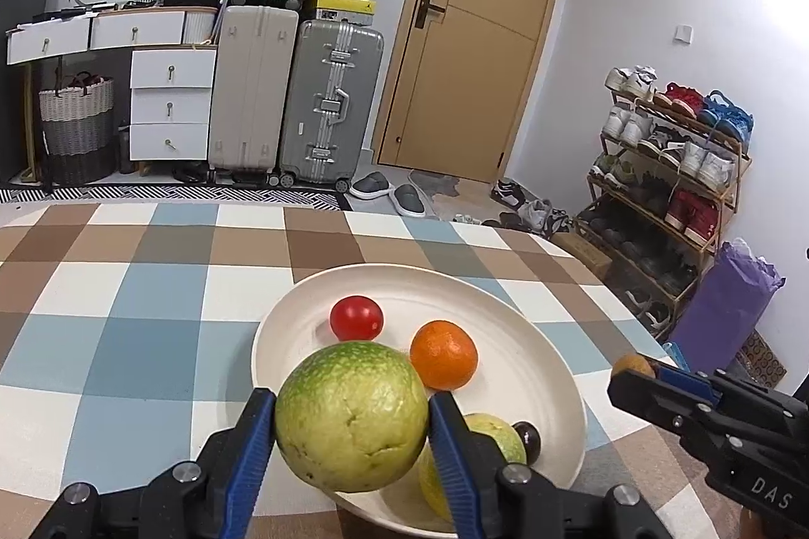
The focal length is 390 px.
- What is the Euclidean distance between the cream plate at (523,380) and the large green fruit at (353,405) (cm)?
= 18.6
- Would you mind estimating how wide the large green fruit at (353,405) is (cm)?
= 4.5
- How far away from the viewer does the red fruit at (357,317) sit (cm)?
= 22.5
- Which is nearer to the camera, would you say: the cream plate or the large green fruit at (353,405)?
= large green fruit
